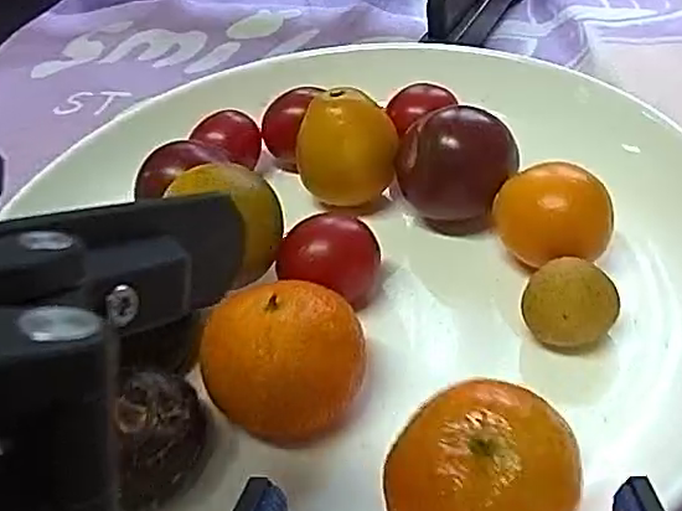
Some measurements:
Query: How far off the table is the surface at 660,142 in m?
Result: Its height is 0.019 m.
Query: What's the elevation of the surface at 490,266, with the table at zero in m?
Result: Its height is 0.000 m.
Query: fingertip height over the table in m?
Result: The tips are 0.055 m up.
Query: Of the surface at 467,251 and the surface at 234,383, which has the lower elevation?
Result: It's the surface at 467,251.
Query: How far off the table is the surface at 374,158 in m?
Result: Its height is 0.024 m.
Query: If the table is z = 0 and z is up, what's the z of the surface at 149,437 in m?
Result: It's 0.028 m up.
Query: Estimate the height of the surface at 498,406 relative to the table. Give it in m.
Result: It's 0.039 m up.
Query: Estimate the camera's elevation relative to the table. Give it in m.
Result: It's 0.174 m up.
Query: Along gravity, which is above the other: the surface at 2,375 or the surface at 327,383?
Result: The surface at 2,375 is higher.
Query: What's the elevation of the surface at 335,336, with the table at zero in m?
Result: Its height is 0.033 m.
